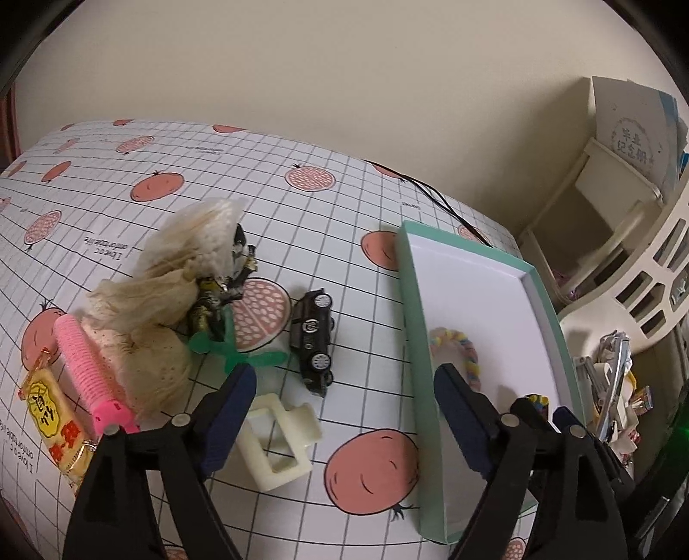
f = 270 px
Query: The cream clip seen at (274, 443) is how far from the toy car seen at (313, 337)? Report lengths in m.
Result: It's about 0.073 meters.
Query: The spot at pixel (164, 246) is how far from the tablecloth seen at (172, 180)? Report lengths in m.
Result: It's about 0.169 meters.
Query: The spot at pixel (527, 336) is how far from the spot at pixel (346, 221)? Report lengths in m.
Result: It's about 0.262 meters.
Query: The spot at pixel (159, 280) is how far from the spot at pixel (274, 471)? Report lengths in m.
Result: It's about 0.117 meters.
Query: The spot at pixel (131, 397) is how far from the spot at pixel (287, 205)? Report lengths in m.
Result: It's about 0.239 meters.
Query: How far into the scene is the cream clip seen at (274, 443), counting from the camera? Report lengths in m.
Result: Looks like 0.145 meters.
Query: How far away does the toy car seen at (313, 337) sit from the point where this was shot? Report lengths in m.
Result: Roughly 0.163 meters from the viewpoint.
